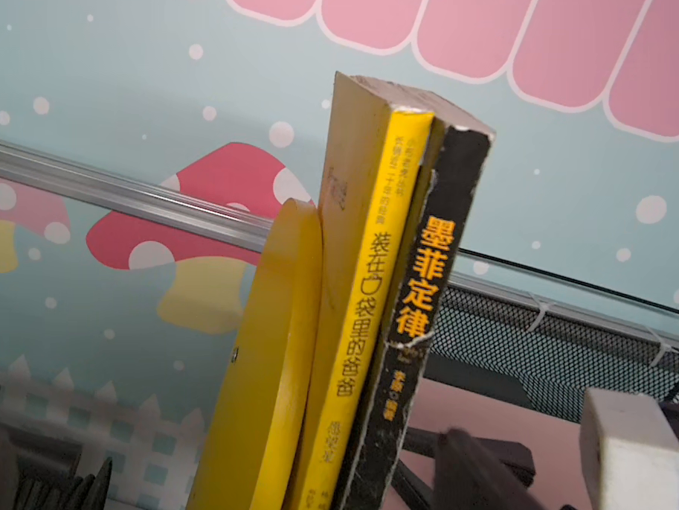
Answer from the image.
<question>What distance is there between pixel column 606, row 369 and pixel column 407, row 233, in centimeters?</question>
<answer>It comes to 58.1 centimeters.</answer>
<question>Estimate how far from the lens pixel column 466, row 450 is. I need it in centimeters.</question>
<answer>Maybe 9.8 centimeters.</answer>
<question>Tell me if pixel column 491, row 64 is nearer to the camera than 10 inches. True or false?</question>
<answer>False</answer>
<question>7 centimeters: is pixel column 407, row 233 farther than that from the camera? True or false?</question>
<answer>True</answer>
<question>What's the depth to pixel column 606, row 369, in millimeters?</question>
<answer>I'd say 680 millimeters.</answer>
